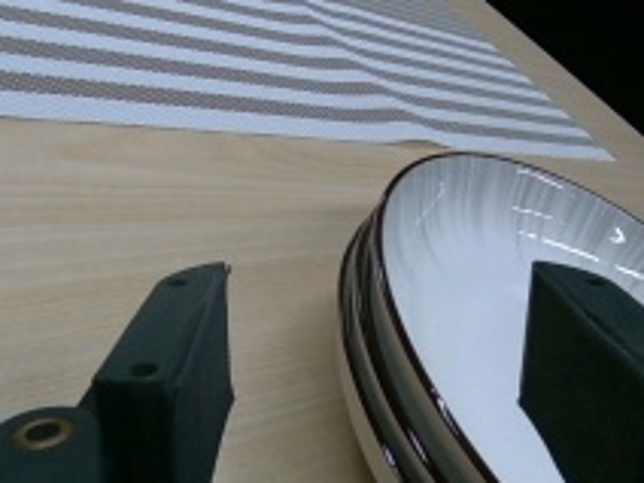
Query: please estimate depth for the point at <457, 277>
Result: 8.7 in
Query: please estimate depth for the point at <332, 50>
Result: 14.9 in
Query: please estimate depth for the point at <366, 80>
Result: 14.5 in
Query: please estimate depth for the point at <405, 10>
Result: 20.0 in
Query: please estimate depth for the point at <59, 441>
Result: 2.5 in
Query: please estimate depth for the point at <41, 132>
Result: 8.3 in
